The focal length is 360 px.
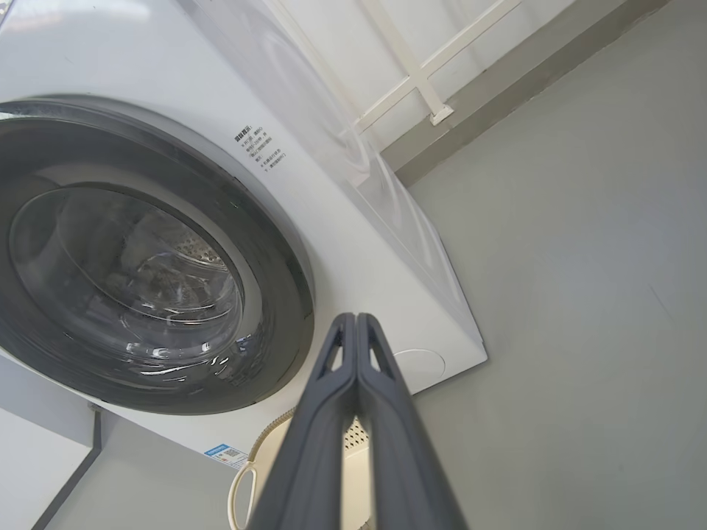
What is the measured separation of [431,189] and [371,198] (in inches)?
25.62

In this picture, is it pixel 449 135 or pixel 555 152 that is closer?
pixel 555 152

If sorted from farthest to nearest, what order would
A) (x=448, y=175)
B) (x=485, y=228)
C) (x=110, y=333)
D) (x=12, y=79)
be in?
(x=448, y=175) → (x=485, y=228) → (x=110, y=333) → (x=12, y=79)

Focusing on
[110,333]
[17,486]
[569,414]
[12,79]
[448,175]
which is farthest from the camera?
[17,486]

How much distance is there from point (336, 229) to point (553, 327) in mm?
363

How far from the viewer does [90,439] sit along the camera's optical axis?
136.3cm

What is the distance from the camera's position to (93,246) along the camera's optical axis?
17.61 inches

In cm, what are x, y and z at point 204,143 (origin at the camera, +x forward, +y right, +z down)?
(34.3, -14.4, -11.7)

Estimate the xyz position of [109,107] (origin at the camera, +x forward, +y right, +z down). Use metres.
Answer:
(0.314, -0.221, -0.143)

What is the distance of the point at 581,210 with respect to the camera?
0.643m

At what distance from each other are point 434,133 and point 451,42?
257mm

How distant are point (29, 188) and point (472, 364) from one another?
1.977 feet

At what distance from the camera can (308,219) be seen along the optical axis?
401mm

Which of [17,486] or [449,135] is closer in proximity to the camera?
[449,135]

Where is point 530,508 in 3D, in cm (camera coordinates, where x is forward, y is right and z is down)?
(40.7, 20.3, 27.9)

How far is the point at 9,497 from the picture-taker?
49.10 inches

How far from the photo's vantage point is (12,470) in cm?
123.6

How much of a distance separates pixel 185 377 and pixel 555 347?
21.05 inches

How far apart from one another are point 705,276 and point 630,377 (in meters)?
0.164

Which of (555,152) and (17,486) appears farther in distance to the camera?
(17,486)

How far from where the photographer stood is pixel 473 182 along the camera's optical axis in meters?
0.933

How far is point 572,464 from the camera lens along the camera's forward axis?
408 mm

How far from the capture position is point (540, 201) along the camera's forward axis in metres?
0.728
